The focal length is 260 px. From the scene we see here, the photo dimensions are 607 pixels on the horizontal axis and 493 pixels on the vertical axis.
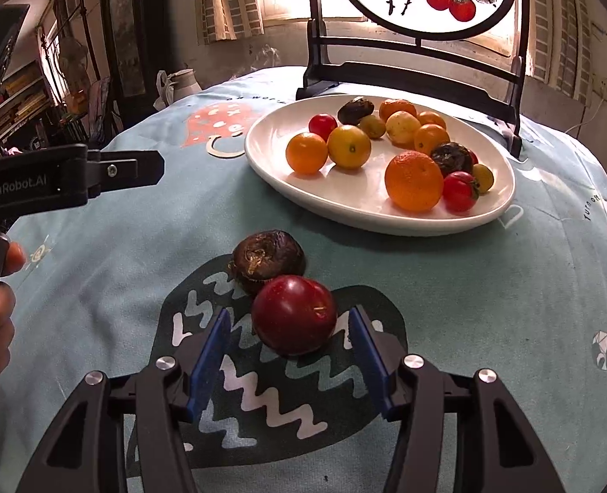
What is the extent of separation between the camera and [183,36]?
3.333ft

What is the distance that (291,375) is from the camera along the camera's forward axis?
0.12 m

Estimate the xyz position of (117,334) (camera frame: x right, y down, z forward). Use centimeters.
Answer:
(-11.8, 5.7, 13.1)

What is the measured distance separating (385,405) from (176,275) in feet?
0.49

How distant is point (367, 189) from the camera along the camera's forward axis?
0.20 meters

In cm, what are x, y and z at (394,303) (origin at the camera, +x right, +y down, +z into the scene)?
(5.1, 3.2, 13.9)

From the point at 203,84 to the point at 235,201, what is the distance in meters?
1.44

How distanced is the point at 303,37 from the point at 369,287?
1142 mm

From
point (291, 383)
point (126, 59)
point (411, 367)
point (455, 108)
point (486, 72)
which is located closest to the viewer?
point (411, 367)

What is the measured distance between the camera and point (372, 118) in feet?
0.84

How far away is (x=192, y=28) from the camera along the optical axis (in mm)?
964

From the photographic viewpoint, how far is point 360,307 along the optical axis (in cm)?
11.1

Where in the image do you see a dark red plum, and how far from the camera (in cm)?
(294, 314), 11.0 cm

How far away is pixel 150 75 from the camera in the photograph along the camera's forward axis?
103.3 cm

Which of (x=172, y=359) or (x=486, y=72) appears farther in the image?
(x=486, y=72)

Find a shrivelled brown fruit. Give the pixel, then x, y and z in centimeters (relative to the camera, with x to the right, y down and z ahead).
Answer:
(267,261), at (-1.9, 0.8, 14.3)

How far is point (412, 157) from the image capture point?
16.6 centimetres

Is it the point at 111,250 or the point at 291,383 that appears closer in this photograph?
the point at 291,383

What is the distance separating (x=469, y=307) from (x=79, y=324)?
263 mm
